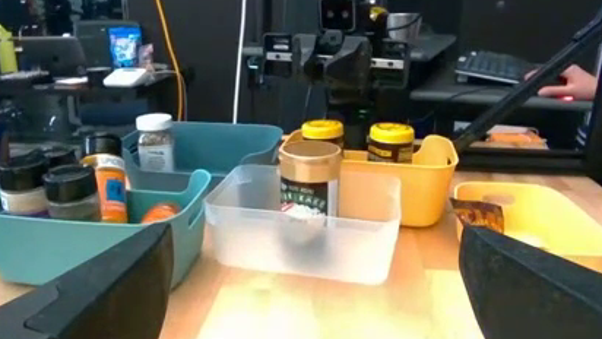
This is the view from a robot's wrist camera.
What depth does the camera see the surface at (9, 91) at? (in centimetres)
Along the camera's viewing axis, the surface at (9, 91) is 205.7 centimeters out.
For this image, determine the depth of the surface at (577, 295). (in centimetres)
In this image, the depth of the surface at (577, 295) is roughly 7.4 centimeters.
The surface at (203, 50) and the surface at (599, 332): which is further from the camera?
Of the surface at (203, 50) and the surface at (599, 332), the one with the larger depth is the surface at (203, 50).
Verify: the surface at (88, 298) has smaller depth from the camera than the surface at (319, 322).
Yep.
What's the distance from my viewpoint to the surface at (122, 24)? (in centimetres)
The surface at (122, 24) lies at roughly 232.4 centimeters from the camera.
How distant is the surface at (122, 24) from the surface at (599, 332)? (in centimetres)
From the surface at (599, 332) to the surface at (122, 24) it is 256.3 centimeters.
